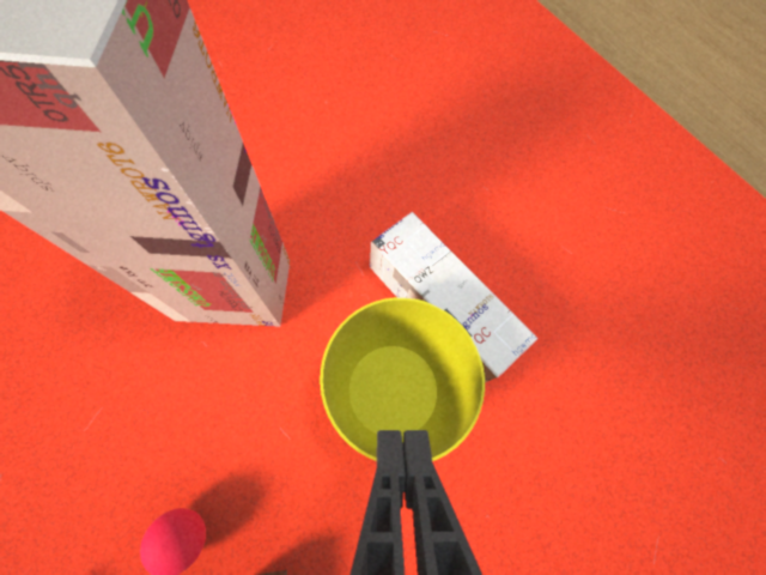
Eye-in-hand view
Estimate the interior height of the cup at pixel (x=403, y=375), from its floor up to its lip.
2.0 inches
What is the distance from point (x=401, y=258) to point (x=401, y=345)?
2.0 inches
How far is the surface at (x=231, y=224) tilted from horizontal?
90 degrees
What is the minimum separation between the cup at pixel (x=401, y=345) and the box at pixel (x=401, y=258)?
0.2 inches
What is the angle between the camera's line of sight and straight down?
22 degrees
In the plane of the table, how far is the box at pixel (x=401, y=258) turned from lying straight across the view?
50 degrees
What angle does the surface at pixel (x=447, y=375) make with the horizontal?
71 degrees
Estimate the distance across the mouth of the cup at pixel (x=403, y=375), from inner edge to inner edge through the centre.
2.7 inches
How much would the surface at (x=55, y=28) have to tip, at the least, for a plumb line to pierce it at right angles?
0 degrees
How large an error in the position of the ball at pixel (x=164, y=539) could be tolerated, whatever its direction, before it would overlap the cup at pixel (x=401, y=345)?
3.0 inches
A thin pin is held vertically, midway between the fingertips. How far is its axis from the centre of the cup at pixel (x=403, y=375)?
1.1 inches
